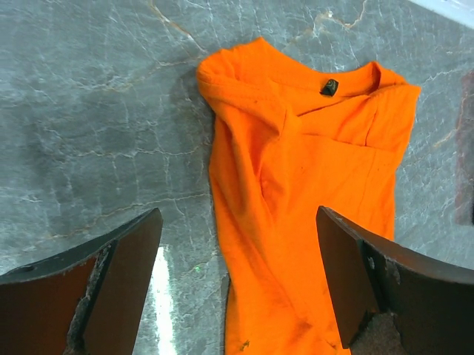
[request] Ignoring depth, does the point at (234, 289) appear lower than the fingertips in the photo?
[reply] yes
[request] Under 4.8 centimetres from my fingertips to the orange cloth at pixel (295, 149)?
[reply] no
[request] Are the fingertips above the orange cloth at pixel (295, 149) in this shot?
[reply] no
